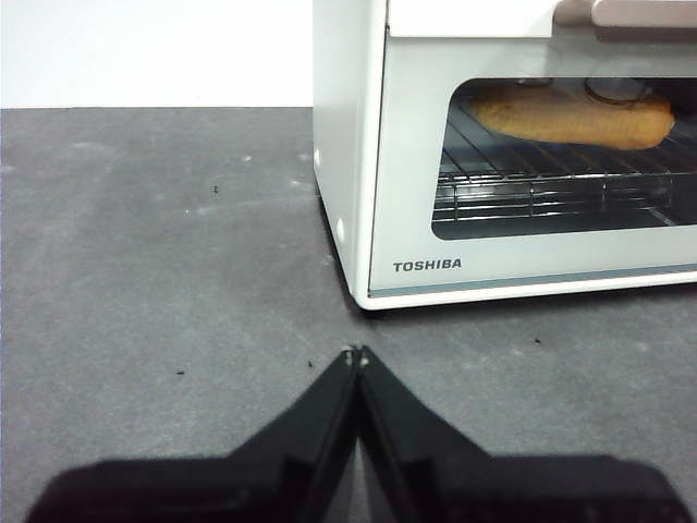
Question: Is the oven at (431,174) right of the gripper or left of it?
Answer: It's right for the oven at (431,174).

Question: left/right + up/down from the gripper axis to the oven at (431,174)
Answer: Go 37 mm to the right and 25 mm up.

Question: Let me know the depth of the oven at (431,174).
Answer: It's roughly 249 mm from the lens.

